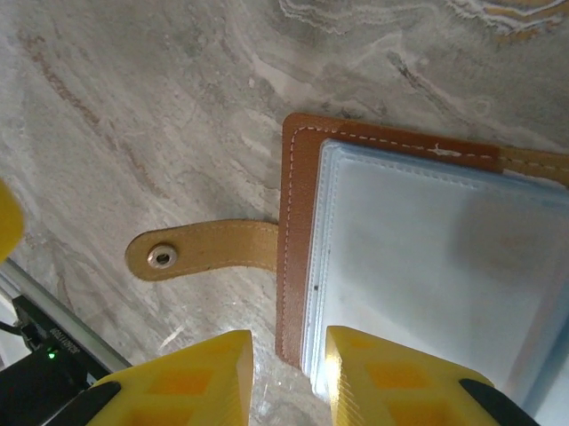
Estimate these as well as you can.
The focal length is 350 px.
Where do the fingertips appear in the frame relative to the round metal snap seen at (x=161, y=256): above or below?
In the frame, the fingertips are below the round metal snap seen at (x=161, y=256).
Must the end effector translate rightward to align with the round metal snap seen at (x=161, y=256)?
no
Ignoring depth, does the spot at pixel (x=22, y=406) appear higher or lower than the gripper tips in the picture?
In the picture, the spot at pixel (x=22, y=406) appears lower than the gripper tips.
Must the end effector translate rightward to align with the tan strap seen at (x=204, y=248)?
no
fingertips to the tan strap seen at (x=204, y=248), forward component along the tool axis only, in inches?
The axial distance from the jaws to the tan strap seen at (x=204, y=248) is 1.7 in.
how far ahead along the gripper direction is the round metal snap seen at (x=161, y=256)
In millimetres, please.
To be level with the round metal snap seen at (x=161, y=256), the gripper must still advance 32 mm.
